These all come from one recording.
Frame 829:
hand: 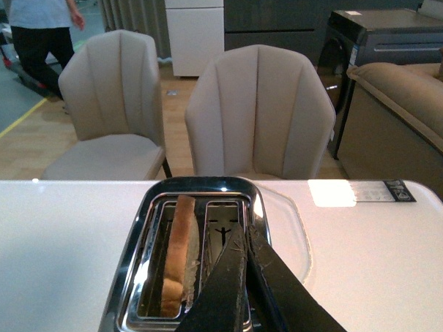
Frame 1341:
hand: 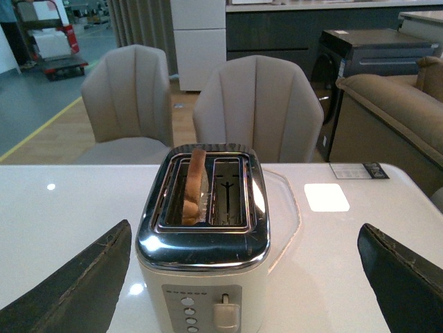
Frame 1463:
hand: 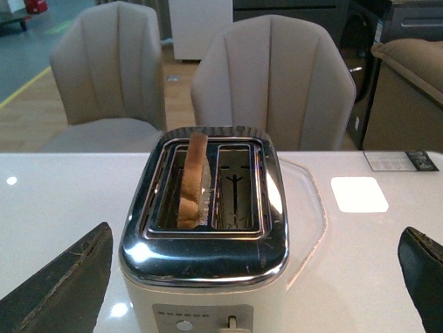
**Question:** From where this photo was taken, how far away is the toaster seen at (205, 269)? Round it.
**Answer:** approximately 28 centimetres

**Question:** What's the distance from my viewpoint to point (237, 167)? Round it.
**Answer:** approximately 45 centimetres

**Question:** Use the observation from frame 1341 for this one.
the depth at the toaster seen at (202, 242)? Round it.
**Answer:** approximately 29 centimetres

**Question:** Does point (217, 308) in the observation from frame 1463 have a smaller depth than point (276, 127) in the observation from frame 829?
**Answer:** yes

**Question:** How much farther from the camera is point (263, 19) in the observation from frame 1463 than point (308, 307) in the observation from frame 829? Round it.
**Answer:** 99 centimetres

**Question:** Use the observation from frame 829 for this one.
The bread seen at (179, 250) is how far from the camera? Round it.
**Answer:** approximately 26 centimetres

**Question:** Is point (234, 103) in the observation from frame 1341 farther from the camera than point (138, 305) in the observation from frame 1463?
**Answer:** yes

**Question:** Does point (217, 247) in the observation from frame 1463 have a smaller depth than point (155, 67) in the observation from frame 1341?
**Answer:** yes

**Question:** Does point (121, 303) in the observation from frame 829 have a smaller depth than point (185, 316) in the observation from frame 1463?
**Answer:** yes

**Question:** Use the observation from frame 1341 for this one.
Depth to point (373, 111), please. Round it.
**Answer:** approximately 140 centimetres

